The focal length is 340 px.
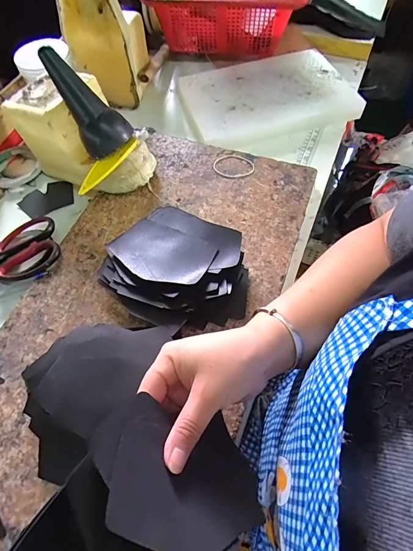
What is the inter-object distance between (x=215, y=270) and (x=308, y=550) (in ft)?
0.84

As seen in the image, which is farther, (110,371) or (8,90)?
(8,90)

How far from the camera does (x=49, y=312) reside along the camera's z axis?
0.41 meters

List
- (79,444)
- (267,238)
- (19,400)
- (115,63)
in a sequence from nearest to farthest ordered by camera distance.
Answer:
1. (79,444)
2. (19,400)
3. (267,238)
4. (115,63)

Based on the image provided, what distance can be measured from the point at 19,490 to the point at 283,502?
25.7 centimetres

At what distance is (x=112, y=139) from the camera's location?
1.482 ft

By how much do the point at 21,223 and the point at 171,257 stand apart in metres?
0.28

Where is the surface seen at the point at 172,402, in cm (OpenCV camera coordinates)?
(-2.8, 10.5, 28.3)

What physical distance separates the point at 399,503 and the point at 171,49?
0.79m

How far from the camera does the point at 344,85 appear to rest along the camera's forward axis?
62.8cm

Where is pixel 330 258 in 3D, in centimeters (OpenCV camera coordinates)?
(11.8, -1.6, 32.4)

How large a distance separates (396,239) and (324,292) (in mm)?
80

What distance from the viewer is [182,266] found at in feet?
1.26

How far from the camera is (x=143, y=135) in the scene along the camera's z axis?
0.47m

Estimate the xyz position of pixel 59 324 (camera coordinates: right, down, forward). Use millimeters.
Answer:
(-174, 58, 406)

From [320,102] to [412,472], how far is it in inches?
24.17

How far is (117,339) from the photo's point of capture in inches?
13.78

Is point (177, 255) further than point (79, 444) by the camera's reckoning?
Yes

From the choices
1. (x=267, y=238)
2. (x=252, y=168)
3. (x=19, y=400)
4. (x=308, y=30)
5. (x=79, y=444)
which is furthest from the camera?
(x=308, y=30)

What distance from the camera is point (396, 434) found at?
0.550ft

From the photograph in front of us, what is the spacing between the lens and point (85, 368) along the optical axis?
0.33 metres

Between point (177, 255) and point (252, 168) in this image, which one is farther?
point (252, 168)

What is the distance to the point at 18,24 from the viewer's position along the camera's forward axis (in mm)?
1210
